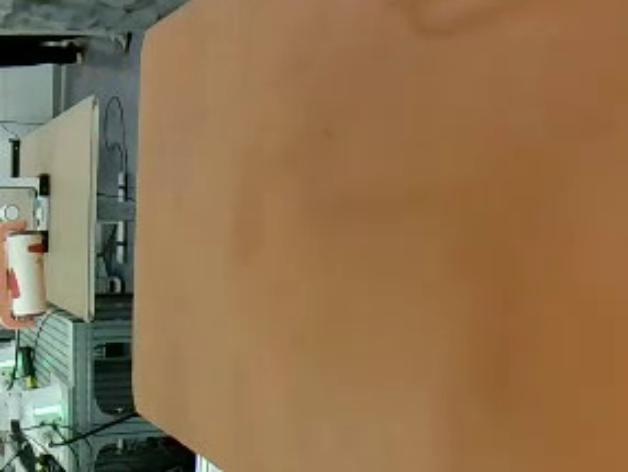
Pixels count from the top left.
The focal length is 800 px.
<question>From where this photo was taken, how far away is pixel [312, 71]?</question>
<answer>76.7 cm</answer>
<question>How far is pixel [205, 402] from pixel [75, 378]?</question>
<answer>140.9 cm</answer>
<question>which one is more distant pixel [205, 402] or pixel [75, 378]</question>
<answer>Pixel [75, 378]</answer>
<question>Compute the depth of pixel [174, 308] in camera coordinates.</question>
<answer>106.5 cm</answer>
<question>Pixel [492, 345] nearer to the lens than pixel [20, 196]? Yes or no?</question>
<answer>Yes</answer>
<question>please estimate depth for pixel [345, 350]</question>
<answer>69.6 cm</answer>
